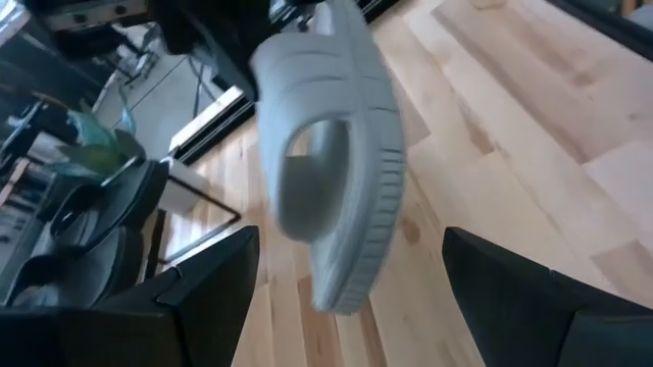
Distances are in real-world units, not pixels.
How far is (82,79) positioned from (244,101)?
16.377 feet

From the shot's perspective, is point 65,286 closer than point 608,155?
No

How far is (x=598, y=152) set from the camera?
0.905ft

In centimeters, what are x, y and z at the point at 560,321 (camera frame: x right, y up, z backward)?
(4.3, -2.5, -6.1)

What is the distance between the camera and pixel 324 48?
0.138 metres

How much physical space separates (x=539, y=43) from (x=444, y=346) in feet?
1.098

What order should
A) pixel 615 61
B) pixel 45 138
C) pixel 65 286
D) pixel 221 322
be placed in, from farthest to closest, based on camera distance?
pixel 45 138 → pixel 65 286 → pixel 615 61 → pixel 221 322

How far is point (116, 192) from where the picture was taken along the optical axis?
42.6 centimetres

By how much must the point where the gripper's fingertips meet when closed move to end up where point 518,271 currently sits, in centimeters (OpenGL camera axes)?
(3.2, 0.0, 3.7)

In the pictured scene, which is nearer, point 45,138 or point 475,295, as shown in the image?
point 475,295

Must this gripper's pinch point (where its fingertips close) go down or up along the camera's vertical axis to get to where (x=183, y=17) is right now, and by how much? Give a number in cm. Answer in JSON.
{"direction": "up", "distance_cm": 10.9}

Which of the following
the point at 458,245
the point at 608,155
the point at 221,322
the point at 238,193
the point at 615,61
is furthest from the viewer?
the point at 238,193

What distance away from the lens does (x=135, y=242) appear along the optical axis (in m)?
0.328

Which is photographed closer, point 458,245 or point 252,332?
point 458,245

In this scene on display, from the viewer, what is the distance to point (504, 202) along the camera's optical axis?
0.302 metres

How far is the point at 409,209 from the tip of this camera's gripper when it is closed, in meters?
0.262

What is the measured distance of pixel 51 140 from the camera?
371.6 centimetres

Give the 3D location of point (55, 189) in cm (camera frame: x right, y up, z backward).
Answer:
(-259.6, -2.4, -310.7)

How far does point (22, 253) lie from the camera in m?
3.151

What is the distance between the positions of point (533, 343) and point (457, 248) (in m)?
0.032

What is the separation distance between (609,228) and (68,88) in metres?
5.478

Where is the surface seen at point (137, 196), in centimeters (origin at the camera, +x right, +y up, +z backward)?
(-21.4, -1.1, -36.6)

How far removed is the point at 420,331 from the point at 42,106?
16.140 feet

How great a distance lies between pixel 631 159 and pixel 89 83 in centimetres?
564.9

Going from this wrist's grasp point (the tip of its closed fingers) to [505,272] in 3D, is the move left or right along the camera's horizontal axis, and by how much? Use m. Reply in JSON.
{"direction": "right", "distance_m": 0.030}

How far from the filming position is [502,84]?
0.366m

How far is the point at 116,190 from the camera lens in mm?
429
